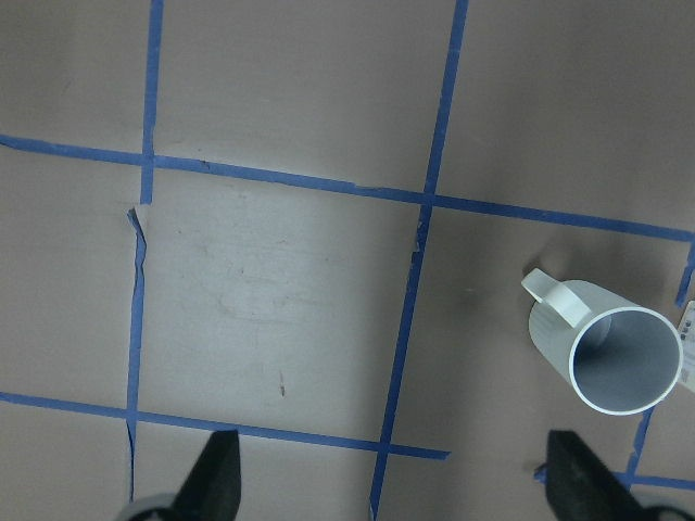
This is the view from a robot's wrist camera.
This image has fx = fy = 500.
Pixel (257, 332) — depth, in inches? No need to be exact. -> Around 18 inches.
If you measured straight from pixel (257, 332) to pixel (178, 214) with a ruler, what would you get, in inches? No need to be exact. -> Around 5 inches.
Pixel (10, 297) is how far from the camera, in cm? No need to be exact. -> Around 45 centimetres.
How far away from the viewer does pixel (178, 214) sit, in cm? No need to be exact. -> Around 43 centimetres.
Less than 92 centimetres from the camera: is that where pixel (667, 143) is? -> Yes.
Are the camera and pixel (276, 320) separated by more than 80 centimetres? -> No.
